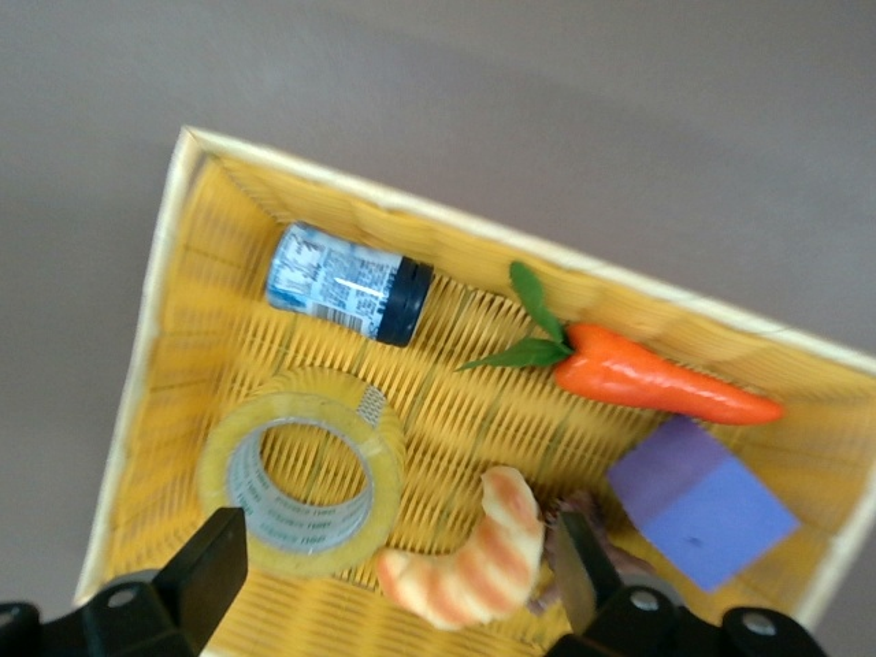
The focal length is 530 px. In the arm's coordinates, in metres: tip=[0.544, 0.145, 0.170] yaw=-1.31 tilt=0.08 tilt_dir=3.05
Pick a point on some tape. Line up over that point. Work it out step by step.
Tape: at (299, 539)
Going straight down, the gripper lands at: (429, 374)
Gap right in the image ≈ -0.077 m
Gap up in the image ≈ -0.090 m
Image right, in the arm's axes = (cos(yaw), sin(yaw)) = (cos(-1.31), sin(-1.31)) = (0.258, -0.966)
Image up, in the arm's axes = (-sin(yaw), cos(yaw)) = (0.966, 0.258)
Move = gap right · image right + gap up · image up = -0.077 · (0.258, -0.966) + (-0.090) · (0.966, 0.258) = (-0.107, 0.051) m
Target = tip + move = (0.544, 0.145) + (-0.107, 0.051) = (0.437, 0.196) m
Distance to move = √((-0.107)² + 0.051²) = 0.119 m
Already lined up (within 0.02 m)? 0.119 ≥ 0.02, so no
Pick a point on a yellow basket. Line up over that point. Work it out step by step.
Yellow basket: at (211, 338)
Going straight down, the gripper lands at: (429, 374)
Gap right in the image ≈ -0.127 m
Gap up in the image ≈ 0.027 m
Image right, in the arm's axes = (cos(yaw), sin(yaw)) = (cos(-1.31), sin(-1.31)) = (0.258, -0.966)
Image up, in the arm's axes = (-sin(yaw), cos(yaw)) = (0.966, 0.258)
Move = gap right · image right + gap up · image up = -0.127 · (0.258, -0.966) + 0.027 · (0.966, 0.258) = (-0.007, 0.130) m
Target = tip + move = (0.544, 0.145) + (-0.007, 0.130) = (0.537, 0.275) m
Distance to move = √((-0.007)² + 0.130²) = 0.130 m
Already lined up (within 0.02 m)? 0.130 ≥ 0.02, so no
